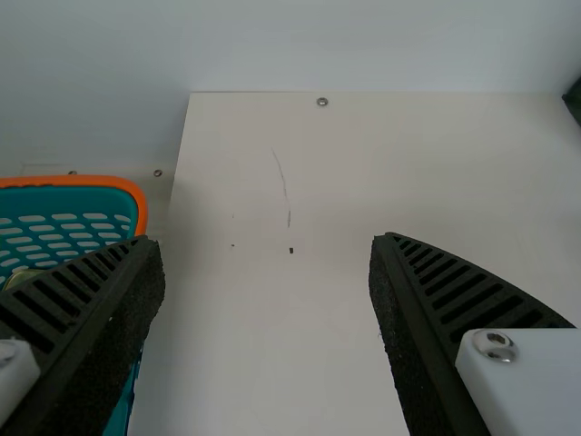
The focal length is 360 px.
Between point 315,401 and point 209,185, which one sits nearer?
point 315,401

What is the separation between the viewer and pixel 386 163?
402 millimetres

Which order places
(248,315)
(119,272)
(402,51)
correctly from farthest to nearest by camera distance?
1. (402,51)
2. (248,315)
3. (119,272)

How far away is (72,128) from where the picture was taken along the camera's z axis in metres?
0.506

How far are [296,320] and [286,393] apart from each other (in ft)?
0.196

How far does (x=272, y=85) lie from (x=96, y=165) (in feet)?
1.076

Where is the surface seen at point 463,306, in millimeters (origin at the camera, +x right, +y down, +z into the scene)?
(40, 22, 82)

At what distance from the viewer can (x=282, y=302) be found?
32.3 centimetres

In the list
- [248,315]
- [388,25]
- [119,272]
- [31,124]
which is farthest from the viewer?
[31,124]

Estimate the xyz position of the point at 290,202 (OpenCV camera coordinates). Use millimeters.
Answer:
(0, -11, 376)

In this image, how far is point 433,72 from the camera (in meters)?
0.434

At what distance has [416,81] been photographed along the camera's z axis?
17.55 inches

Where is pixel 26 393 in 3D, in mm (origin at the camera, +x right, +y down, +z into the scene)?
(-48, 33, 63)

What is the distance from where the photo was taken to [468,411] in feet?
0.201

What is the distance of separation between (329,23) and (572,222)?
331mm

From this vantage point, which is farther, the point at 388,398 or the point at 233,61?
the point at 233,61

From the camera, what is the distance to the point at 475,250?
35.0 centimetres

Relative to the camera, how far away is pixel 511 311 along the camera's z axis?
80 mm

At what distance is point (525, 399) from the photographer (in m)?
0.057

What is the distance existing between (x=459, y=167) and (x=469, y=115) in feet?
0.281

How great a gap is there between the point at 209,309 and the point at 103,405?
245mm

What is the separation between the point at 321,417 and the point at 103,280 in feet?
0.800

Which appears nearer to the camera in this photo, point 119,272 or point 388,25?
point 119,272
